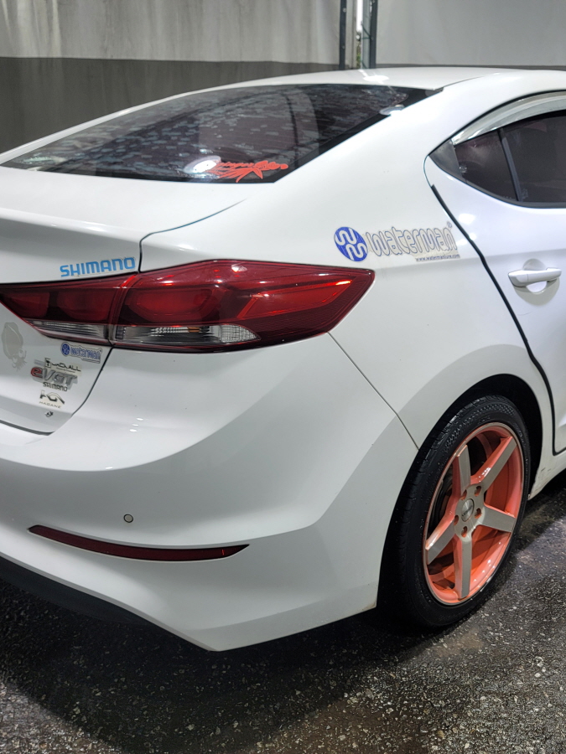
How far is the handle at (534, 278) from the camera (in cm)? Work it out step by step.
Edges: (510, 280), (561, 270)
Real size ≈ 12.8 cm
Size in the image = √((561 - 510)² + (280 - 270)²) = 52 px
Focal length ≈ 730 px
Depth = focal length · real size / size in the image = 730 · 12.8 / 52 = 179.7 cm
